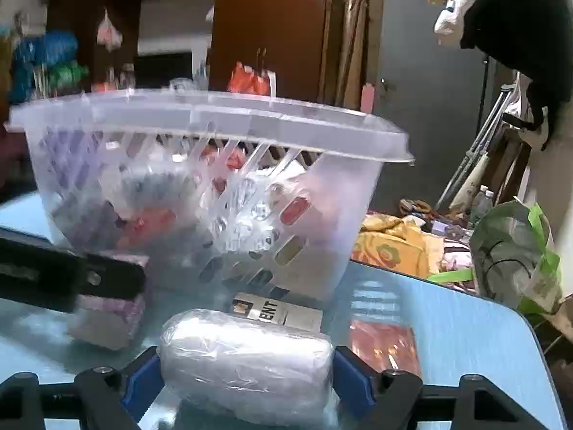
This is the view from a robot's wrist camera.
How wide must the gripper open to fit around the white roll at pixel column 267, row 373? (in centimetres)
Approximately 3.6 cm
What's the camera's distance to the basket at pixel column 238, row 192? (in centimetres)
Approximately 20.5 cm
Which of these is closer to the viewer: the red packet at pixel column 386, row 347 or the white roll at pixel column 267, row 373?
The white roll
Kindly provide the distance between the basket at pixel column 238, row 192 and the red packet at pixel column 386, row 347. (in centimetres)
Approximately 12.0 cm
